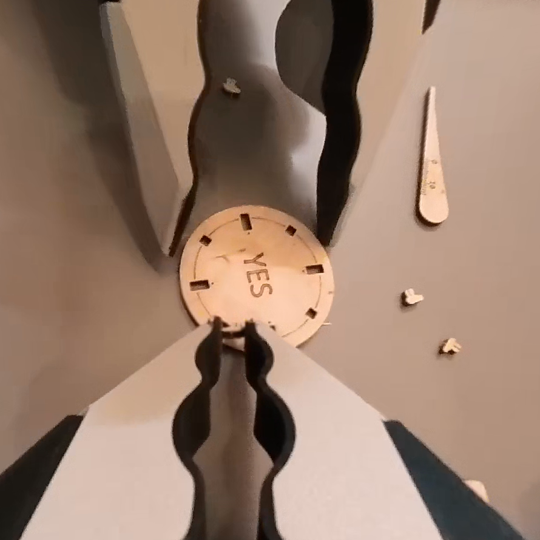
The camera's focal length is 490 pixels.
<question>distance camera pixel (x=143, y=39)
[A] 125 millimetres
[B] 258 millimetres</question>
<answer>[A] 125 millimetres</answer>
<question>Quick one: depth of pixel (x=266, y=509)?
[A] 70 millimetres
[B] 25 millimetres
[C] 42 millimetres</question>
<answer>[A] 70 millimetres</answer>
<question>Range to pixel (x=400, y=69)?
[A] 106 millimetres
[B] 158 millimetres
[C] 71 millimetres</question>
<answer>[B] 158 millimetres</answer>
